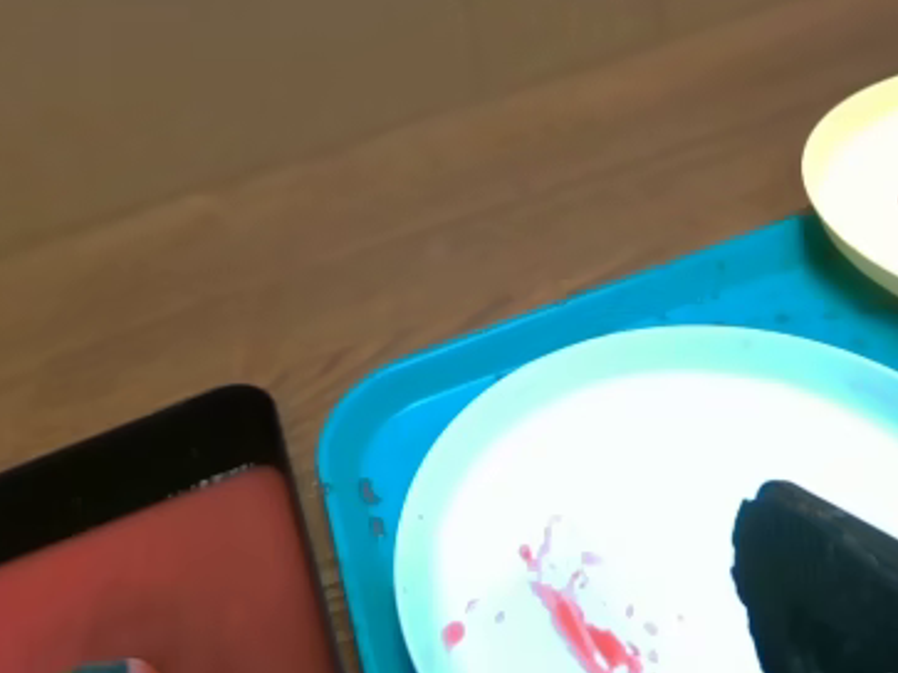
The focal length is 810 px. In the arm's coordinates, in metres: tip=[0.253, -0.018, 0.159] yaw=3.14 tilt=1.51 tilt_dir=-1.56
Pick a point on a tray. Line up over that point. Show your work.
Tray: at (374, 426)
Where the gripper would land: below the picture
Error right in the picture ≈ -0.033 m
Error up in the picture ≈ 0.190 m
Picture right, in the arm's axes = (cos(yaw), sin(yaw)) = (cos(3.14), sin(3.14)) = (-1.000, 0.002)
Picture up, in the arm's axes = (-sin(yaw), cos(yaw)) = (-0.002, -1.000)
Move = error right × picture right + error up × picture up = -0.033 × (-1.000, 0.002) + 0.190 × (-0.002, -1.000) = (0.033, -0.190) m
New position = tip + move = (0.253, -0.018) + (0.033, -0.190) = (0.286, -0.208) m
Distance to move = √(0.033² + (-0.190)²) = 0.193 m
Lined up already (within 0.02 m)? 0.193 ≥ 0.02, so no
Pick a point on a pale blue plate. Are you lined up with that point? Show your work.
Pale blue plate: at (721, 478)
Where the gripper would land: below the picture
Error right in the picture ≈ 0.088 m
Error up in the picture ≈ 0.130 m
Picture right, in the arm's axes = (cos(yaw), sin(yaw)) = (cos(3.14), sin(3.14)) = (-1.000, 0.002)
Picture up, in the arm's axes = (-sin(yaw), cos(yaw)) = (-0.002, -1.000)
Move = error right × picture right + error up × picture up = 0.088 × (-1.000, 0.002) + 0.130 × (-0.002, -1.000) = (-0.088, -0.130) m
New position = tip + move = (0.253, -0.018) + (-0.088, -0.130) = (0.165, -0.148) m
Distance to move = √((-0.088)² + (-0.130)²) = 0.157 m
Lined up (within 0.02 m)? 0.157 ≥ 0.02, so no
